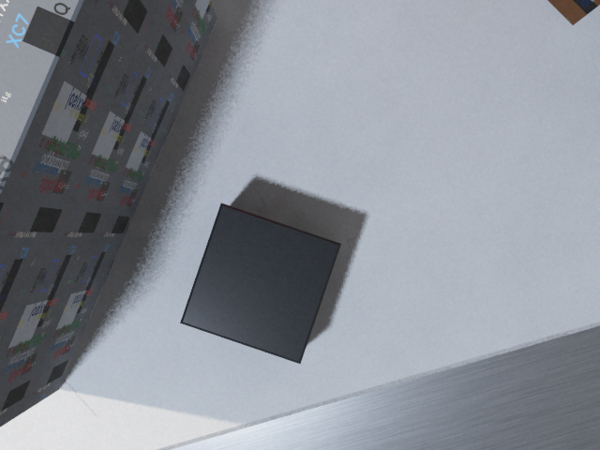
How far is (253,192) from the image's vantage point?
1.411 ft

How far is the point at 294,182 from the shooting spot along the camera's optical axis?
43.0 cm

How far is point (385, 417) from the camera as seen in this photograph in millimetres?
1068

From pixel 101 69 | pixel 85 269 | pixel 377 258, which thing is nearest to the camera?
pixel 101 69

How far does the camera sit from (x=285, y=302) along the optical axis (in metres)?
0.385

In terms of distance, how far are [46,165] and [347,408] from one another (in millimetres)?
833

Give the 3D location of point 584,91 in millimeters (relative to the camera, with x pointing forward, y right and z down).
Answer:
(431, 113, -53)

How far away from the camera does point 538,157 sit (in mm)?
430

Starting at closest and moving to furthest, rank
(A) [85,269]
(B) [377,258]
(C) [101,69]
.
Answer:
(C) [101,69] → (A) [85,269] → (B) [377,258]

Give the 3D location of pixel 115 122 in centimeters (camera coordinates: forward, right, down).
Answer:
(32.3, -5.5, -3.0)

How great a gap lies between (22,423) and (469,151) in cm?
20.6

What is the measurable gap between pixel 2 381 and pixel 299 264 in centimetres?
11.4

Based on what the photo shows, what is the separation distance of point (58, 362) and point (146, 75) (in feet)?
0.401

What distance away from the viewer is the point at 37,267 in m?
0.301

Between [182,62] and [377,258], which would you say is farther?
[377,258]

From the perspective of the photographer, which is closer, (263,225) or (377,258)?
(263,225)

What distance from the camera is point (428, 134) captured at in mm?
430

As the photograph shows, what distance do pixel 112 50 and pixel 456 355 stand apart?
0.208m

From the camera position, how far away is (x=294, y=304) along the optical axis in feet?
1.262

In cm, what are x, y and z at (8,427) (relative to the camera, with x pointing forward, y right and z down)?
(42.9, -11.5, 8.0)

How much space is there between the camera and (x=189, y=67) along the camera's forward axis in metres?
0.413

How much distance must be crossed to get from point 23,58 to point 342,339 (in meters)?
0.223
